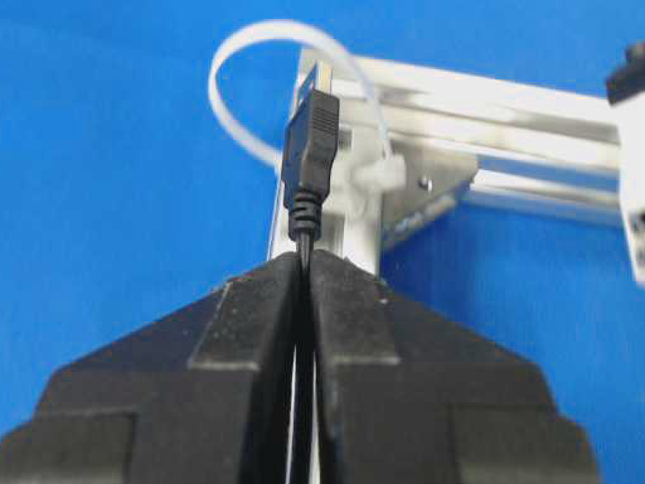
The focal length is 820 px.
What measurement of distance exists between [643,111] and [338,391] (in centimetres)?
7.3

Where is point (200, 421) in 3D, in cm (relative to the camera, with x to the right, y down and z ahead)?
(-1.2, 1.8, 8.1)

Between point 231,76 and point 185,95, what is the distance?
18mm

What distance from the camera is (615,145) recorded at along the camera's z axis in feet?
0.808

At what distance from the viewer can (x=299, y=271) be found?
0.464ft

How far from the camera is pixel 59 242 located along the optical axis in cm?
23.6

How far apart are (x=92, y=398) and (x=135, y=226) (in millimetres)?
164

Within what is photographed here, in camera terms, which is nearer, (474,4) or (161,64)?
(161,64)

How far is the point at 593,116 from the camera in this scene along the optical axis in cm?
24.9

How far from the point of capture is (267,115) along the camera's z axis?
271 millimetres

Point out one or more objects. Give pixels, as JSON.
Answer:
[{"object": "long thin black wire", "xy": [310, 164]}]

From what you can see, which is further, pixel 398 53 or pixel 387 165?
pixel 398 53

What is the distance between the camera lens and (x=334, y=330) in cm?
10.4

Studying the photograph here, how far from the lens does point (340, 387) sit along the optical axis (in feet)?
0.291

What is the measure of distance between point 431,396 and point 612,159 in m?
0.179

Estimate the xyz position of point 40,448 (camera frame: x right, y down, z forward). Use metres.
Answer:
(-0.027, 0.019, 0.077)

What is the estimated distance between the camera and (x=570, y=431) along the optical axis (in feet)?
0.265

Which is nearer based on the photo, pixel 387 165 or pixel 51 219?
pixel 387 165
